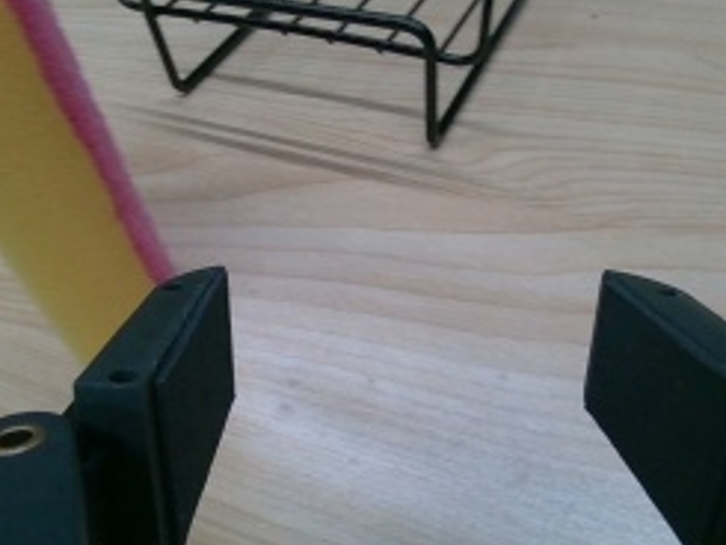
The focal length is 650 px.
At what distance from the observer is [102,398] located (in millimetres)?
68

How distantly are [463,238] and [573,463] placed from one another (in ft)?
0.243

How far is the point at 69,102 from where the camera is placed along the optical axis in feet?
0.381

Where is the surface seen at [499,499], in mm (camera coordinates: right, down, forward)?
(30, 51, 142)

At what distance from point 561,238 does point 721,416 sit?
122mm

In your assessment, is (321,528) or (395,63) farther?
(395,63)

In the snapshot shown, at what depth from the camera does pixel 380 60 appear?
26.1cm

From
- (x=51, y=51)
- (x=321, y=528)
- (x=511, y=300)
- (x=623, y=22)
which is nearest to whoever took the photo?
(x=51, y=51)

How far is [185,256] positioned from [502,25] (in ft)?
0.525

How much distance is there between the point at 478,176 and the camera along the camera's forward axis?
0.210 meters

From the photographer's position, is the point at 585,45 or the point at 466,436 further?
the point at 585,45

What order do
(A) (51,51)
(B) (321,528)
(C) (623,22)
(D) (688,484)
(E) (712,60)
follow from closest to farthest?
(D) (688,484), (A) (51,51), (B) (321,528), (E) (712,60), (C) (623,22)

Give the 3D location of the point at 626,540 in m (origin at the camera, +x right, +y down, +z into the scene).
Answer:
(0.056, 0.057, 0.134)

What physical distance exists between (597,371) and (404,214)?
11.0 centimetres

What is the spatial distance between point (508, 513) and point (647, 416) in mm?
63

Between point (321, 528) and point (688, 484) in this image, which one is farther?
point (321, 528)

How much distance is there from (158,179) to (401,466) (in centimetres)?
13.6

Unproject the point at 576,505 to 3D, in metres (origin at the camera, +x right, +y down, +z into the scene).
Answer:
(0.047, 0.051, 0.140)

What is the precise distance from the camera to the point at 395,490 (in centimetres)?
14.6

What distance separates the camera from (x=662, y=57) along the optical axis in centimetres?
24.4

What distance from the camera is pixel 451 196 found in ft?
0.674

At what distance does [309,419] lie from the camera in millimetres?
159

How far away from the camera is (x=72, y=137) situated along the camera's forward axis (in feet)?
0.394
